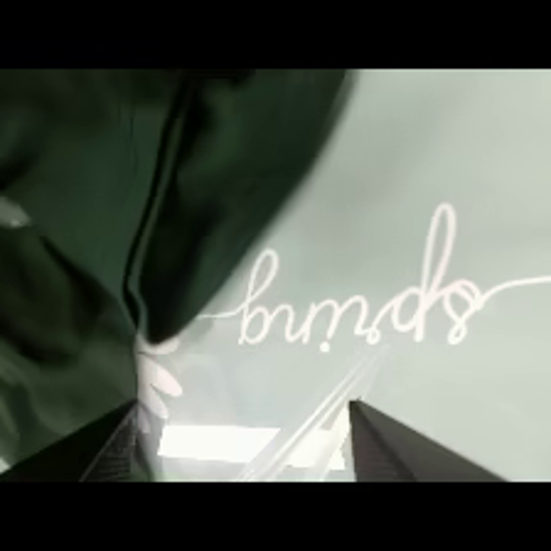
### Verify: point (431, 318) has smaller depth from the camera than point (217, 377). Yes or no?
Yes

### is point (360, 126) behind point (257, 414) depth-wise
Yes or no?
No

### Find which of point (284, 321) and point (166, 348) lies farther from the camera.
Point (166, 348)

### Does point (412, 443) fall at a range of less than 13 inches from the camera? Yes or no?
Yes

